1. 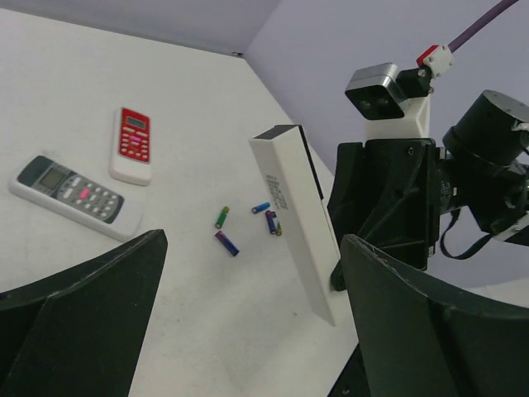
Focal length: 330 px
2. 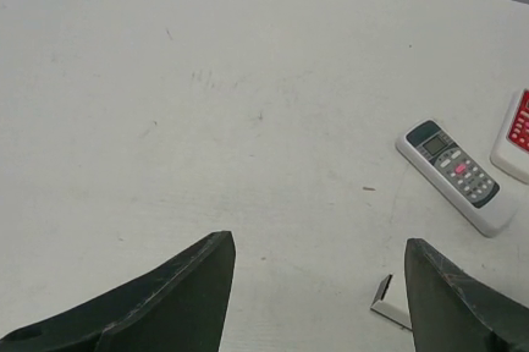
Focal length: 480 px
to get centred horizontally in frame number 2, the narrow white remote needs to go left.
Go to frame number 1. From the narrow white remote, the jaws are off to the right as seen in the photo.
